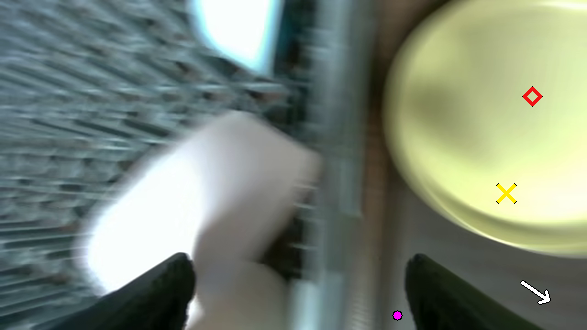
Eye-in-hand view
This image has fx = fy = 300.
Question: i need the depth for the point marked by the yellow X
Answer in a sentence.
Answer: I'd say 0.205m.

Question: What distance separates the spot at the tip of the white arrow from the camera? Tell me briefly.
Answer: Approximately 0.191m.

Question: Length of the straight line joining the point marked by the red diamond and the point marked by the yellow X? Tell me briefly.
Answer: Roughly 0.071m.

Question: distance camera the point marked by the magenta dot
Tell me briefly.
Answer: 0.218m or so.

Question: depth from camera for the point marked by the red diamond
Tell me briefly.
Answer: Maybe 0.208m.

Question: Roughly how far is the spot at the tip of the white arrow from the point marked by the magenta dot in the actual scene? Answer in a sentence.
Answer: The distance is about 0.095m.

